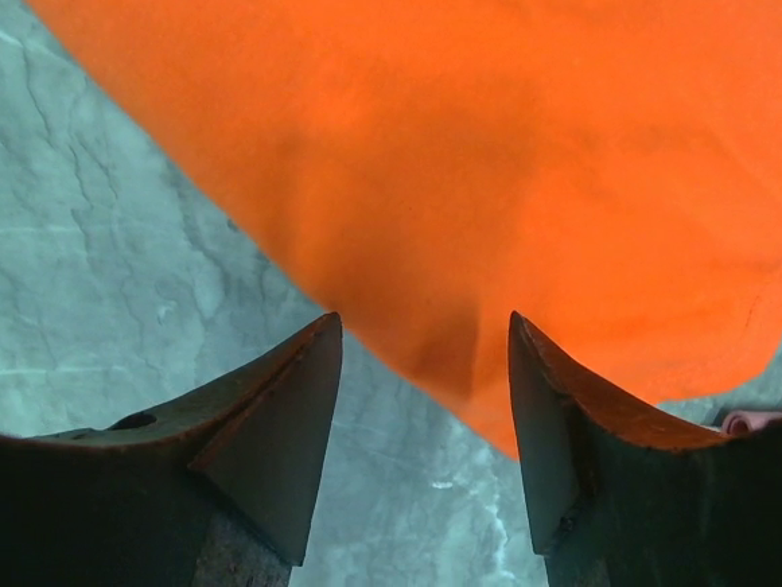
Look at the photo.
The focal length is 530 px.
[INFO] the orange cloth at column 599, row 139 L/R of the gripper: right
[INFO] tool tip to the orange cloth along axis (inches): 2
